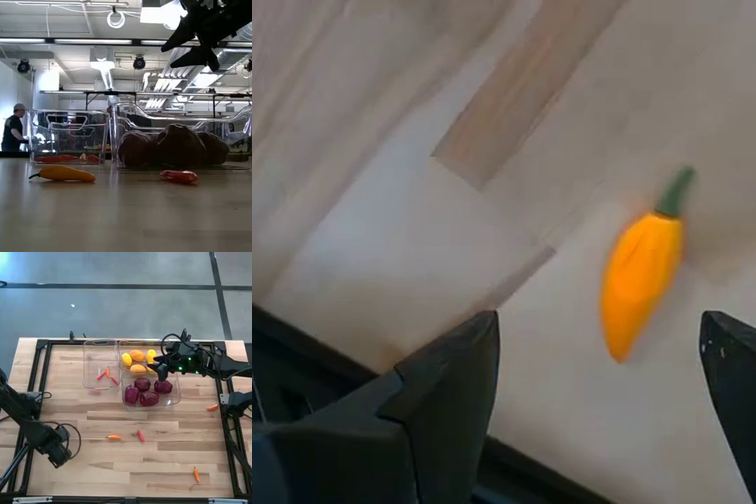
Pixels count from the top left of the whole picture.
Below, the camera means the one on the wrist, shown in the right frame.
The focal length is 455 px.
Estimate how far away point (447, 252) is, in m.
0.13
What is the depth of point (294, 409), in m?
0.14
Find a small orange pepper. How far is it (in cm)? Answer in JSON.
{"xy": [643, 277], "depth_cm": 12.8}
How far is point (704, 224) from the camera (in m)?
0.13
